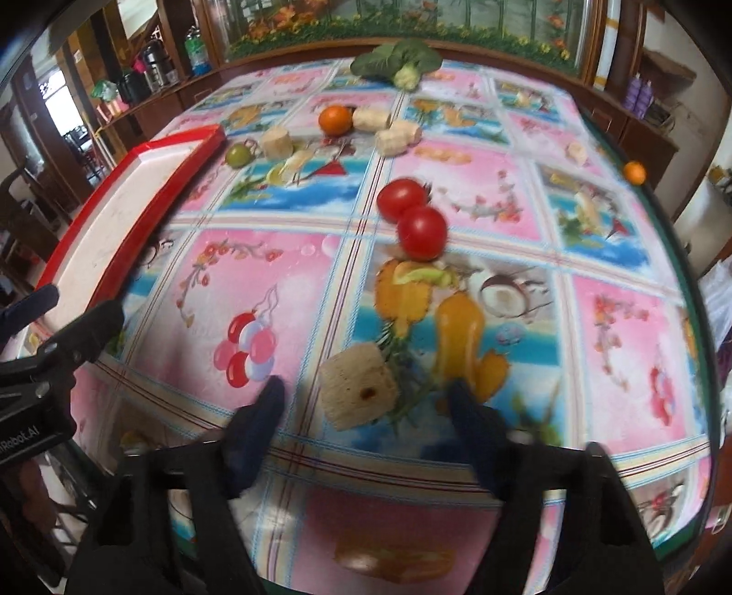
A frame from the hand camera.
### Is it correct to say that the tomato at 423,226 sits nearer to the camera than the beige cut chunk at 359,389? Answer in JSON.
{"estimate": "no"}

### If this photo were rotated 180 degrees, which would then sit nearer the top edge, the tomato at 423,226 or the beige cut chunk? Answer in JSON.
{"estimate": "the beige cut chunk"}

